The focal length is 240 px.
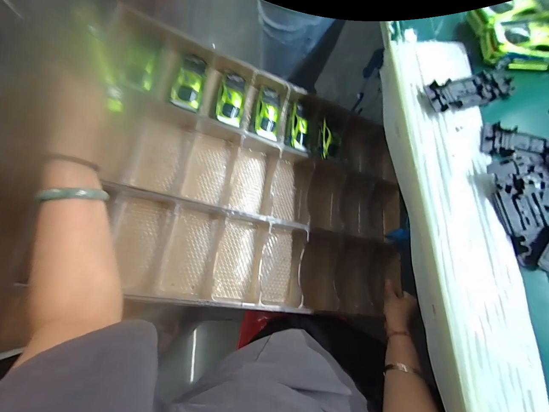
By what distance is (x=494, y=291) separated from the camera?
0.886ft

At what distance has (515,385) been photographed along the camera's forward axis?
0.25m

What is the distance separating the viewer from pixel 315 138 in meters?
0.57

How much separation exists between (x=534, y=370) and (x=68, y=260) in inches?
19.28

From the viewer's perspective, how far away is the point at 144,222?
1.291ft

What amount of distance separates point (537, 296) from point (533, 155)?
180 millimetres

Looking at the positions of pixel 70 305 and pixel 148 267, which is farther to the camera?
pixel 148 267

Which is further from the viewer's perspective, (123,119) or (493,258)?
(123,119)

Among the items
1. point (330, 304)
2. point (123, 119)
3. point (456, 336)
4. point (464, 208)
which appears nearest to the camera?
point (456, 336)

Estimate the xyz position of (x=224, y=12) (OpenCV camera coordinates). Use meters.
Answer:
(-0.277, -1.080, 1.344)

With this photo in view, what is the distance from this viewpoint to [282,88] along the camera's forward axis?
0.52 m

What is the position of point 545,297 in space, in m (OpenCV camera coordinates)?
(0.320, 0.108, 0.285)

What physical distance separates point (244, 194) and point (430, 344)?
1.214ft

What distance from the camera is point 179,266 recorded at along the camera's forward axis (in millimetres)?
406

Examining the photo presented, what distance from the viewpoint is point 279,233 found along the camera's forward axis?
19.39 inches

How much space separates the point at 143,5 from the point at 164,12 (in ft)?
0.37

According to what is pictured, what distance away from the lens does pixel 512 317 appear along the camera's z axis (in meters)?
0.26

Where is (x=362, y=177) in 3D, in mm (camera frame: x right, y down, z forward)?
(213, -69, 582)

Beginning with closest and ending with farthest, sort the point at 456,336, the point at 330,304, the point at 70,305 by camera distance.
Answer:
the point at 70,305 → the point at 456,336 → the point at 330,304

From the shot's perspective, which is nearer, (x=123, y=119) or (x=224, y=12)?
(x=123, y=119)

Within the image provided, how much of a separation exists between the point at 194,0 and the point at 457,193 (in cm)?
164.8

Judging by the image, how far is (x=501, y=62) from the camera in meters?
0.35

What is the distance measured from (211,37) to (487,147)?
1.56 meters
